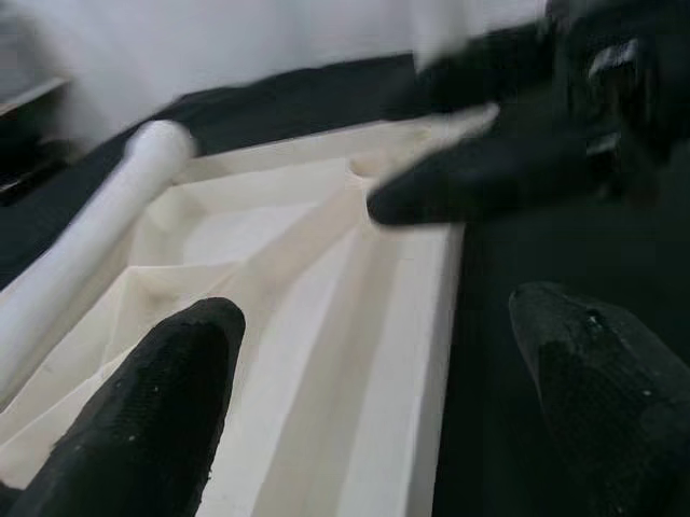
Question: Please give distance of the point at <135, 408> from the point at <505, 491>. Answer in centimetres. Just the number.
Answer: 14.7

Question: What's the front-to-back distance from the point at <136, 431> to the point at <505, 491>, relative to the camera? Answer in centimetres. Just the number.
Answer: 10.2

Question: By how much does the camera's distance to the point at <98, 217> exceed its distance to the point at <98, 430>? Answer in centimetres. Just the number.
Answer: 31.1

